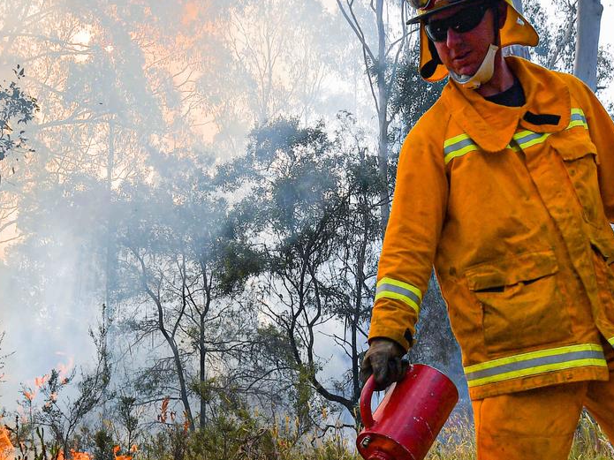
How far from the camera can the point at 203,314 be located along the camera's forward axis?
12358mm

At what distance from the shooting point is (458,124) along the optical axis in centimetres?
229

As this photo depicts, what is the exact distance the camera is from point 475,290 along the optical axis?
209 cm

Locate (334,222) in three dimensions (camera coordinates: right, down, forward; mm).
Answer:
(431, -130, 11661)

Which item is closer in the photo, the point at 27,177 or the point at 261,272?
the point at 261,272

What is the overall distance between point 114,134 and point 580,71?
815 inches

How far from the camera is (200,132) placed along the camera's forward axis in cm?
3091

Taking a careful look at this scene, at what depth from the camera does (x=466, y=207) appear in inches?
85.8

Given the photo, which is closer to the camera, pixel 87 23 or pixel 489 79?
pixel 489 79

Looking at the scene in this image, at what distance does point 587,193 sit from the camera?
2181 millimetres

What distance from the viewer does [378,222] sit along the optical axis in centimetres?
1284

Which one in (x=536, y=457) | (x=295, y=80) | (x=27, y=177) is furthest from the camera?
(x=295, y=80)

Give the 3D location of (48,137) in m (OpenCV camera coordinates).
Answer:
(-10.16, -3.66, 26.42)

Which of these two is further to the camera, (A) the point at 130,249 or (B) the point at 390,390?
(A) the point at 130,249

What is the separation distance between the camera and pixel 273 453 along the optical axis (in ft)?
17.5

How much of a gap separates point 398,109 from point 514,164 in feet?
44.0

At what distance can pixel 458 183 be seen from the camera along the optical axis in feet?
7.28

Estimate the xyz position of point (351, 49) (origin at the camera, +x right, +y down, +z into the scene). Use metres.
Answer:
(2.01, -8.51, 33.62)

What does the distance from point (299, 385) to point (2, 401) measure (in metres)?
20.2

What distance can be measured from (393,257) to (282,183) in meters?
10.0

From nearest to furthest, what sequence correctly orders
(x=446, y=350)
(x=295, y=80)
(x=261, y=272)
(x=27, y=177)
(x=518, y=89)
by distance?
(x=518, y=89) → (x=261, y=272) → (x=446, y=350) → (x=27, y=177) → (x=295, y=80)

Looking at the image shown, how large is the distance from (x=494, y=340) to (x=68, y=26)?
29.3 meters

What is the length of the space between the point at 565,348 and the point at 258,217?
10167 millimetres
